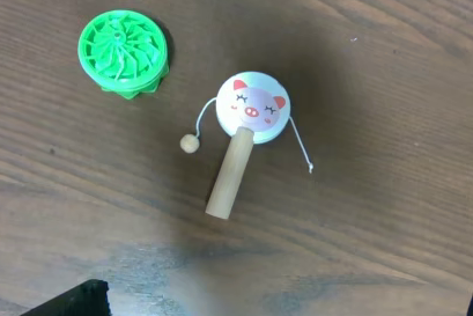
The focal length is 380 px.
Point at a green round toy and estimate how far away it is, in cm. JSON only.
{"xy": [123, 46], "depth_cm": 22.6}
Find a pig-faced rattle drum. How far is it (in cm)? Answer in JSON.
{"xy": [253, 104], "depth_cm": 25.1}
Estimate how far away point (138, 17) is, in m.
0.234
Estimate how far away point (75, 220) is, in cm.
22.7
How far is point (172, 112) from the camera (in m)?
0.251
